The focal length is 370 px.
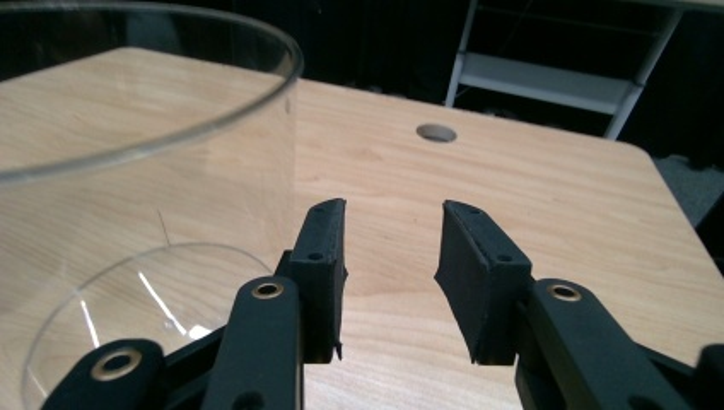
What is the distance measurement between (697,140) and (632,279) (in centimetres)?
198.0

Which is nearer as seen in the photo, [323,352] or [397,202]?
[323,352]

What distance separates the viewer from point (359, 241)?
28.7 cm

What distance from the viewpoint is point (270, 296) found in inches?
2.63

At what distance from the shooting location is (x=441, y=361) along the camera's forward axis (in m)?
0.214

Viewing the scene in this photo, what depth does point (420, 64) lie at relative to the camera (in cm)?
194.6

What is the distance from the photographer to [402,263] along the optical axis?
27.2 centimetres

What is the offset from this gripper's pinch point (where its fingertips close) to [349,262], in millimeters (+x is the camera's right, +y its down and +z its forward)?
(-17, 32, 158)

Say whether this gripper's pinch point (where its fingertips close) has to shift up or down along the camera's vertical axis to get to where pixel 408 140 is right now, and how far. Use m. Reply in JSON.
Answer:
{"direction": "up", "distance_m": 0.083}

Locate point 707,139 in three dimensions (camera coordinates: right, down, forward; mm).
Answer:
(1572, -303, 1667)

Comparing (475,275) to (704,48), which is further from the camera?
(704,48)

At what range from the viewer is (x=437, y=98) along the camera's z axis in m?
1.969

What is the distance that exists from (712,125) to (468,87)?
107.8cm

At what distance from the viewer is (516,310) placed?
73 millimetres

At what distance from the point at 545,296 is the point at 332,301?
0.132 feet

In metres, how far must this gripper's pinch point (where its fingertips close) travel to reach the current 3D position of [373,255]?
0.167

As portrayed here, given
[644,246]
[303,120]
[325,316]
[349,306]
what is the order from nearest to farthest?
[325,316]
[349,306]
[644,246]
[303,120]

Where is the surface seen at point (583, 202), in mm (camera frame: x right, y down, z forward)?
(212, -4, 351)

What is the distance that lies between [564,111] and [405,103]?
1.724m

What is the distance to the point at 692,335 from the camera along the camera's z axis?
240 millimetres

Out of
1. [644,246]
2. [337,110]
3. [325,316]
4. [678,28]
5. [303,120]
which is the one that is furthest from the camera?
[678,28]

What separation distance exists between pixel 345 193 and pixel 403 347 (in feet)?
0.506

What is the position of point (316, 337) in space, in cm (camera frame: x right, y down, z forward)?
(-0.9, 2.7, 7.7)

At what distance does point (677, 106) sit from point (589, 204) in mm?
1820

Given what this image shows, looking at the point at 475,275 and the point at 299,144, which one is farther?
the point at 299,144

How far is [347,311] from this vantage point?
0.236m

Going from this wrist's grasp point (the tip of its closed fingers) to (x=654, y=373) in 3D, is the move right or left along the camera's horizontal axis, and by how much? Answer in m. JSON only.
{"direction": "right", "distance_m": 0.032}
